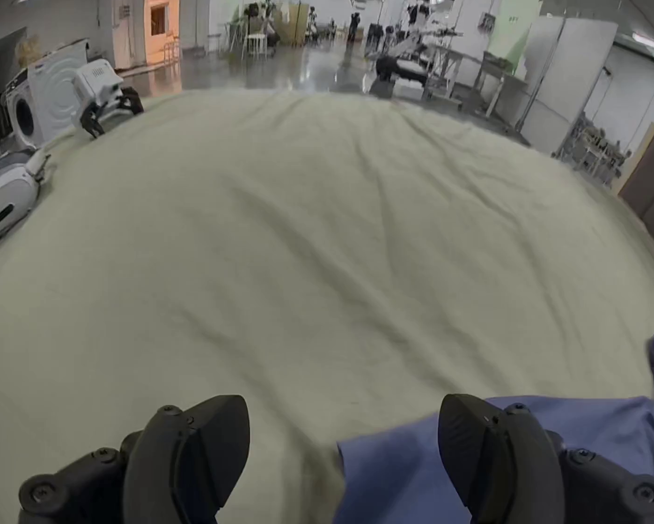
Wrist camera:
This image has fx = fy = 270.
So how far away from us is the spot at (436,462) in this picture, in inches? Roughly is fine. The depth is 5in.
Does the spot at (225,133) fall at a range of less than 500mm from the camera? Yep
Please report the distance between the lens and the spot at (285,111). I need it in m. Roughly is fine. The spot at (285,111) sits about 0.45m away.
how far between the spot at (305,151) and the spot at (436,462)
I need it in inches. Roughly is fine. I'd say 14in.
